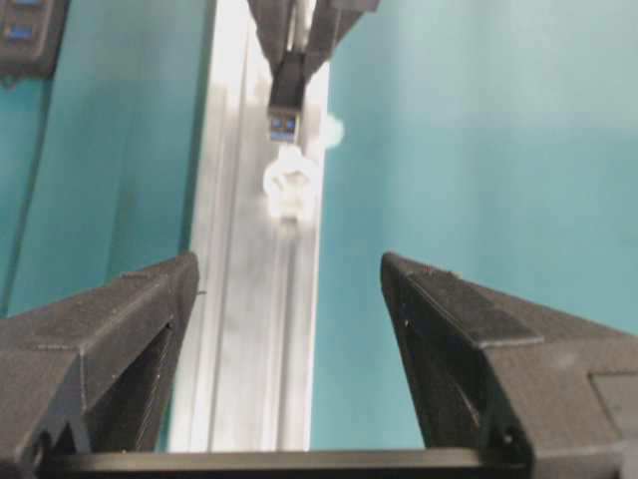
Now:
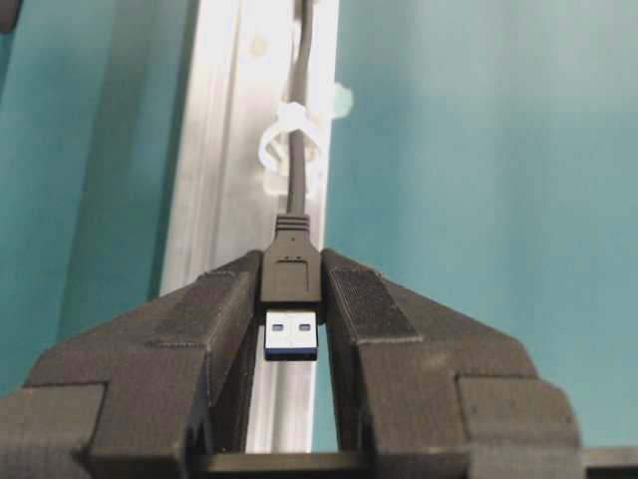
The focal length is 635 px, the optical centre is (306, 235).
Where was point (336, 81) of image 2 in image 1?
[329, 112]
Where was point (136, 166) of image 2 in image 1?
[160, 191]
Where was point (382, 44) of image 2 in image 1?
[368, 82]
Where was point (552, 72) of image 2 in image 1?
[516, 103]
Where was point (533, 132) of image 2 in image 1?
[500, 155]
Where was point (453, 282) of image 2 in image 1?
hidden
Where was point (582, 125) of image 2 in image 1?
[542, 148]
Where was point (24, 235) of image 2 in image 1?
[68, 251]
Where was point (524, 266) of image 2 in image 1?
[491, 272]
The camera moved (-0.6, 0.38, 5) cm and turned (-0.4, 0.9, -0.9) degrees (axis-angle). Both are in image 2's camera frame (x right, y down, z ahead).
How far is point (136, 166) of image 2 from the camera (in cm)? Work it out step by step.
Same point in image 1: (160, 191)
Lens distortion: small
Corrected for the turn = (160, 191) rotated by (0.4, -0.9, 0.9) degrees = (150, 184)
Shift in y = 184 − 166 = 18 px
Pixels from centre = 184 − 235 = -51 px
Depth = (focal length × move down − pixels from centre × move ahead) / shift = (635 × 0.38 − (-51) × 5) / 18 = (241.3 − (-255)) / 18 = 496.3 / 18 = 27.6 cm
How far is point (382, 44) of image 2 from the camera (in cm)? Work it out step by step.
Same point in image 1: (368, 82)
Lens distortion: small
Corrected for the turn = (368, 82) rotated by (0.4, -0.9, 0.9) degrees = (360, 78)
Shift in y = 78 − 44 = 34 px
Pixels from centre = 78 − 235 = -157 px
Depth = (focal length × move down − pixels from centre × move ahead) / shift = (635 × 0.38 − (-157) × 5) / 34 = (241.3 − (-785)) / 34 = 1026.3 / 34 = 30.2 cm
